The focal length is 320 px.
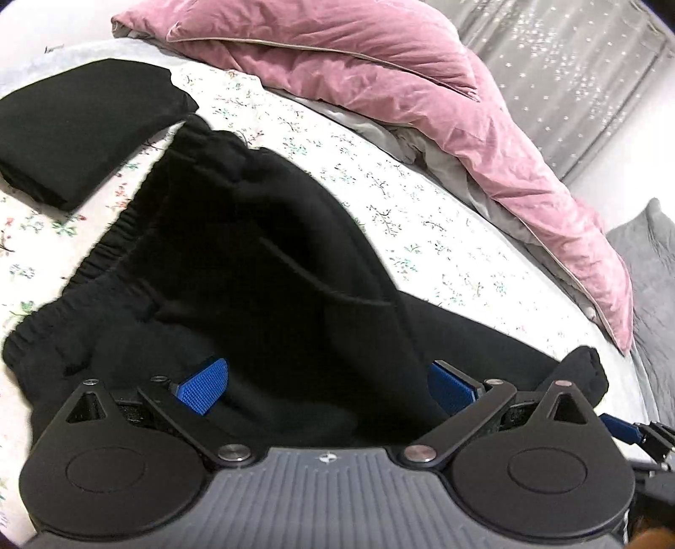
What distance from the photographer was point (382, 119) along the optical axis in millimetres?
549

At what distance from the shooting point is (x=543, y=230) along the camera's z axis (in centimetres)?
61.0

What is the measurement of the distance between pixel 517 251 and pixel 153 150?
72.9 centimetres

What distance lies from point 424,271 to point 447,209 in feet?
0.78

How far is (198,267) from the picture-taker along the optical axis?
173mm

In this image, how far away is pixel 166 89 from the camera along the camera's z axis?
314 mm

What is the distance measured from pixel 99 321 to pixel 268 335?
10.2cm

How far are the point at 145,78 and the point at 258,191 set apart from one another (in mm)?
370

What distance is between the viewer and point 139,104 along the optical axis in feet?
0.88

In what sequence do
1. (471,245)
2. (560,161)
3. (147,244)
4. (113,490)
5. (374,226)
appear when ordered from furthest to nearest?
1. (560,161)
2. (471,245)
3. (374,226)
4. (147,244)
5. (113,490)

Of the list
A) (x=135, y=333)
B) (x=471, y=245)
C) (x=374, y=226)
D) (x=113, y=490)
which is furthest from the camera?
(x=471, y=245)

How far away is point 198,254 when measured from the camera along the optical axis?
171 millimetres

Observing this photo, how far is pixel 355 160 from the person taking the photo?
18.71 inches

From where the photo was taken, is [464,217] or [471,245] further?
[464,217]

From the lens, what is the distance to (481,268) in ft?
1.51

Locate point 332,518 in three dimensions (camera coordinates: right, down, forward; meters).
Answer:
(0.001, 0.038, 0.043)

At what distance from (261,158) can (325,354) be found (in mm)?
108

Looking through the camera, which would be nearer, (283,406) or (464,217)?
(283,406)

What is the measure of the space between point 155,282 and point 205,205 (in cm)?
6.0

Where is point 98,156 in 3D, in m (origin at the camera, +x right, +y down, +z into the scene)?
(-0.204, -0.117, 0.204)

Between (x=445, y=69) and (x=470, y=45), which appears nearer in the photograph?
(x=445, y=69)

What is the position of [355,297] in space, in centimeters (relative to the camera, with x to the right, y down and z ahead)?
(1.4, 0.4, 15.9)

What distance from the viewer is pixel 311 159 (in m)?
0.41
